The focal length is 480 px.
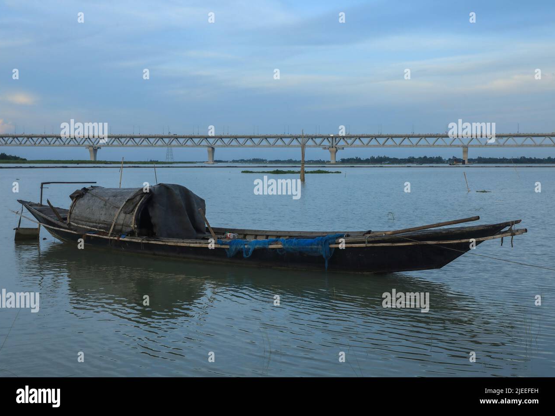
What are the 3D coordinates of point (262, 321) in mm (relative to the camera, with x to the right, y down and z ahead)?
(-294, 2192, 9351)

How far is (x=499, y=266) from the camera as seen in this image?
1388 cm

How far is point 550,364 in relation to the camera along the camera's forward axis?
694 cm

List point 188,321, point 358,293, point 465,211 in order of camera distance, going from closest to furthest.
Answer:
1. point 188,321
2. point 358,293
3. point 465,211

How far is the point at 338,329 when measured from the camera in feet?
28.7

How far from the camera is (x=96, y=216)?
16.1m

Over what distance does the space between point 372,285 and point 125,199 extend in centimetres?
836

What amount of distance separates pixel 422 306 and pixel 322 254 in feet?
9.64

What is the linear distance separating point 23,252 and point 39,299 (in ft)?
23.4

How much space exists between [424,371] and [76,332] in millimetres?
5939

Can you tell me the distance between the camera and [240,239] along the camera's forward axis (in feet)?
43.8

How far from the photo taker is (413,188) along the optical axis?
2315 inches

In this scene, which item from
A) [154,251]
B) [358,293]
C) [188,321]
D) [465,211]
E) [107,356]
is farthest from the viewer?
[465,211]

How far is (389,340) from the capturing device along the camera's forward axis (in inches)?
319

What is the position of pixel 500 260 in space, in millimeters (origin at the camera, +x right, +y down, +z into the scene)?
(6564, 1545, 14253)

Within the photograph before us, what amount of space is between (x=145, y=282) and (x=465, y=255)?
9.95 m

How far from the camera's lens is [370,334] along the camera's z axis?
8.45 m

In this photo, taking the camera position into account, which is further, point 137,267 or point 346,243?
point 137,267

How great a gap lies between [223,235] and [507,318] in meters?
8.86

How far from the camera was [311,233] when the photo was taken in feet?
46.3

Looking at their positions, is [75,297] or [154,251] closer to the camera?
[75,297]

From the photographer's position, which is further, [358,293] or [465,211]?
[465,211]

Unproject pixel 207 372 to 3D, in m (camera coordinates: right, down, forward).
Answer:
(-0.99, 2.35, 6.89)
